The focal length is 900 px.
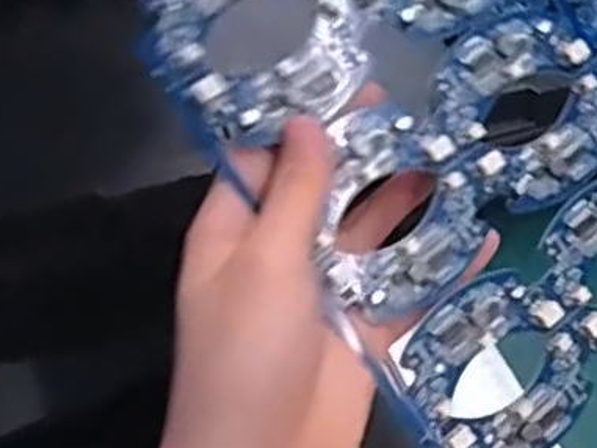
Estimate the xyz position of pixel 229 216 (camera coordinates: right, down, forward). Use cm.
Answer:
(-1.9, -0.2, 28.8)

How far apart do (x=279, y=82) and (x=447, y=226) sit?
0.073 m

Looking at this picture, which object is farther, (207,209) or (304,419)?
(207,209)

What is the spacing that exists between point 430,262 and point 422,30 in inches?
3.17

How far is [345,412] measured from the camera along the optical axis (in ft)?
0.893

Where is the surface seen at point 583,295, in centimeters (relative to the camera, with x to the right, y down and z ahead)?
(10.3, 2.6, 31.2)

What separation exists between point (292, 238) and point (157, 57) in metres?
0.075

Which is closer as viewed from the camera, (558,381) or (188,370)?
(188,370)

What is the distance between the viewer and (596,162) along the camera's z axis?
1.057 feet

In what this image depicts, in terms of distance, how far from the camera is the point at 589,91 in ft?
1.054

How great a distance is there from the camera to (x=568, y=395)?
1.024ft

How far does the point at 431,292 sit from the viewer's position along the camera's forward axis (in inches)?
12.19

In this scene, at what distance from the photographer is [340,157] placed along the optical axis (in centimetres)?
30.3

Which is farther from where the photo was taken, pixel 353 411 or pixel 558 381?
pixel 558 381

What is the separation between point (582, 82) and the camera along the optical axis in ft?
1.048

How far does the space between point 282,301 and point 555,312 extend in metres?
0.107

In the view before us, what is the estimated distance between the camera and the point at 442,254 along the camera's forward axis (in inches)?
12.16

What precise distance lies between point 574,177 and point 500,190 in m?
0.031

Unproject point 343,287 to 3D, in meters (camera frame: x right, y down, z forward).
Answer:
(0.016, 0.021, 0.297)

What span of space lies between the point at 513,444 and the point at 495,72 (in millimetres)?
132

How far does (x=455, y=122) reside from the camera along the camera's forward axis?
0.312 metres
